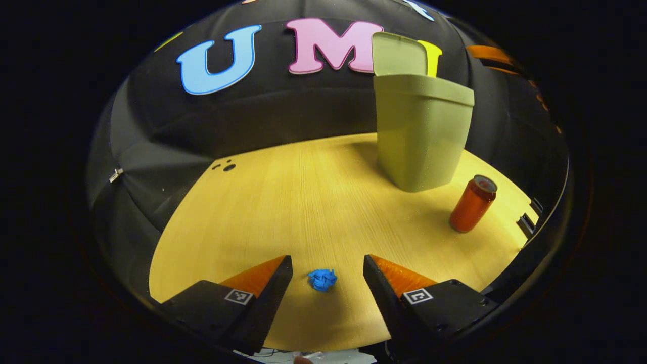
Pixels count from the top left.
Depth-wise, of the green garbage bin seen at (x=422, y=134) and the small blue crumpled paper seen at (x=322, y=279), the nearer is the small blue crumpled paper.
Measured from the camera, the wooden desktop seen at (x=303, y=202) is 346 millimeters away.
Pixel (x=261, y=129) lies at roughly 549 millimeters from the camera.
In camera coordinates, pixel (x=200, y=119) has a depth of 424 millimeters.
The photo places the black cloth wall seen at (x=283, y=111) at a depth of 508 millimeters.
